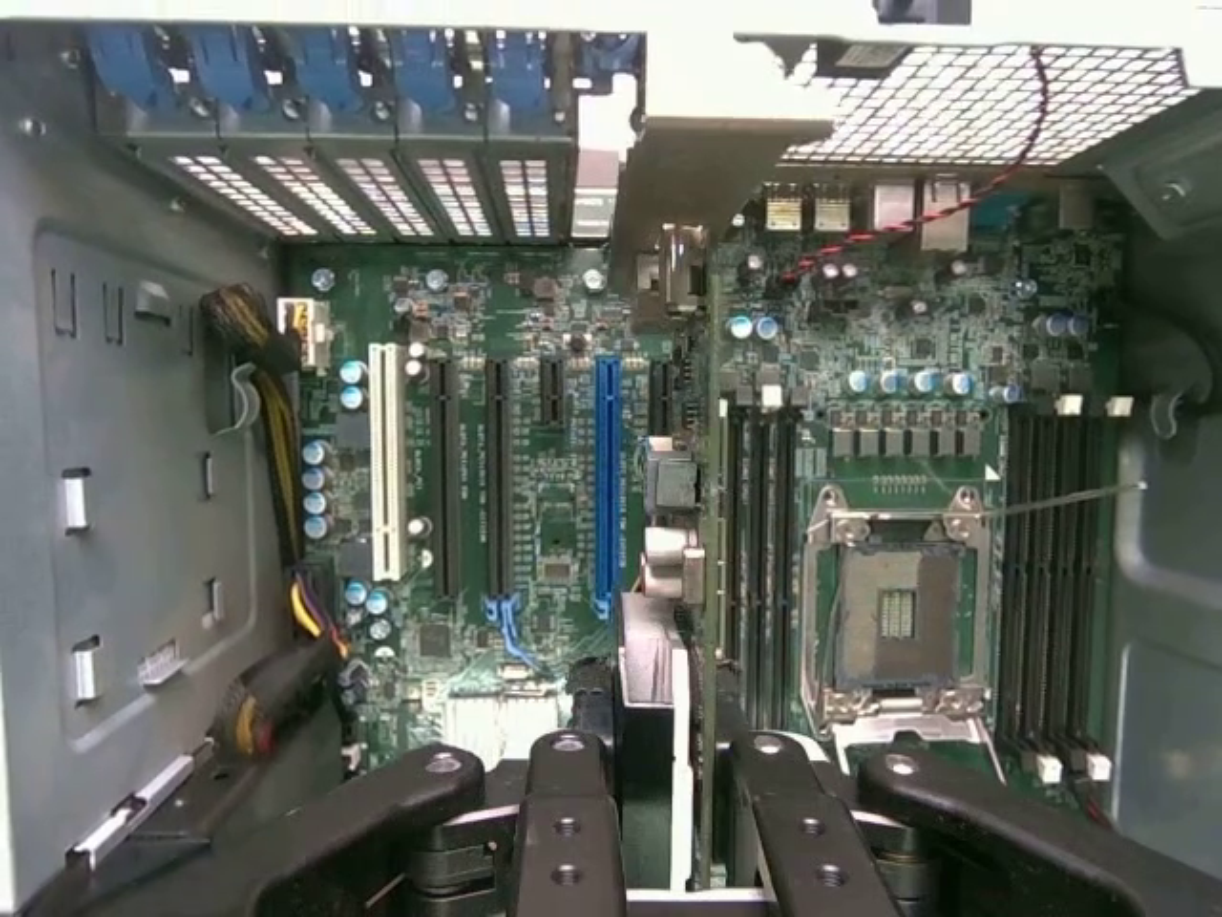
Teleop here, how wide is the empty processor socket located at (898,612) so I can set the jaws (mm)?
I'd estimate 47 millimetres.
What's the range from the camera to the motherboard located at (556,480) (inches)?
Somewhere near 11.3 inches.
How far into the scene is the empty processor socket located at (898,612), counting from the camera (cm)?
Estimated at 29.9 centimetres.
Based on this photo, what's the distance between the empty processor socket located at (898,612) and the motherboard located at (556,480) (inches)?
Looks like 5.7 inches.
